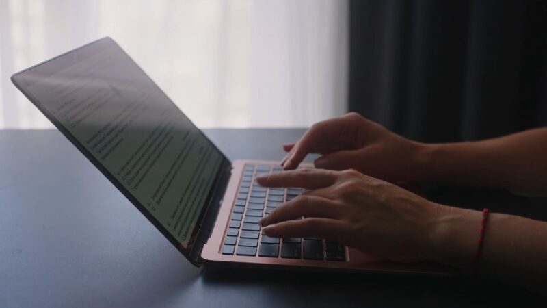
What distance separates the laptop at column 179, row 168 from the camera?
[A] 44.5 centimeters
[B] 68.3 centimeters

[B] 68.3 centimeters

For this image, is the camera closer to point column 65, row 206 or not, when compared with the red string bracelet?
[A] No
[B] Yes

[A] No

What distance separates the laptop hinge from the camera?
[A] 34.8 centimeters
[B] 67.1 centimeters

[B] 67.1 centimeters

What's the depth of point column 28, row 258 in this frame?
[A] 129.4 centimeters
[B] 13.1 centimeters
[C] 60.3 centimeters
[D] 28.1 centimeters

[C] 60.3 centimeters

